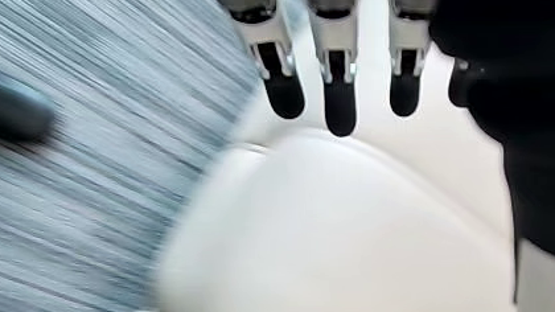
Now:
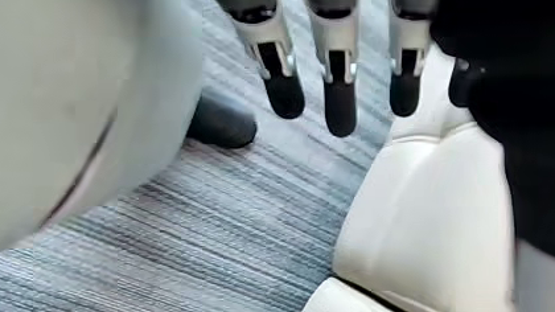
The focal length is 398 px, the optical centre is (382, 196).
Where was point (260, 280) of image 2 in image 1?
[66, 309]
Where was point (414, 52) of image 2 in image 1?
on the gripper
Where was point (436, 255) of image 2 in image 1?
[214, 289]
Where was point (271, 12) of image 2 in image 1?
on the gripper
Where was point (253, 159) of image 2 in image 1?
[57, 160]
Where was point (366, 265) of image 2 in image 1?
[173, 292]
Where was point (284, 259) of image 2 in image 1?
[100, 283]
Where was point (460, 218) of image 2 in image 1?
[244, 244]
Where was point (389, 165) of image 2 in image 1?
[220, 174]
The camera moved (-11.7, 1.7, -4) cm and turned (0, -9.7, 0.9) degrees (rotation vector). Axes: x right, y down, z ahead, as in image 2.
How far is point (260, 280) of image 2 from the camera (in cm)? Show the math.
Same point in image 1: (66, 309)
Lens distortion: small
Without the rotation = (66, 309) rotated by (0, 9.7, -0.9) degrees = (165, 301)
Parallax in x = 165 - 260 = -95 px
Pixels from centre = 165 - 382 = -217 px
Depth = (focal length * move right - pixels from centre * move ahead) / parallax = (398 * (-11.7) - (-217) * (-4)) / (-95) = (-4656.6 - 868) / (-95) = -5524.6 / (-95) = 58.2 cm
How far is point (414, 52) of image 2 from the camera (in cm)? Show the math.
Same point in image 1: it moves with the camera, so can't triangulate
Depth by eye: about 15.1 cm
